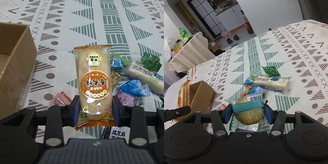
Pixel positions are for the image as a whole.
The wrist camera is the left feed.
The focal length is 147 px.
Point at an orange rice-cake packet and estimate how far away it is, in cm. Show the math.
Position in the image: (93, 78)
Edges: (78, 87), (111, 86)
Size in the image = sqrt((111 - 78)**2 + (87 - 86)**2) = 33 px
True size ~ 3.4 cm
Distance = focal length * true size / size in the image = 147 * 3.4 / 33 = 15.1 cm
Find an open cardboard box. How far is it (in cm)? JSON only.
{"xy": [19, 58], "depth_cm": 21.8}
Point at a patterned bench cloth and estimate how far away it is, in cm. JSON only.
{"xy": [78, 11], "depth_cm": 45.3}
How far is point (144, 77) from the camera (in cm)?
30.2
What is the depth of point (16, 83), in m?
0.212
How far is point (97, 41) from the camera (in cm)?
38.3
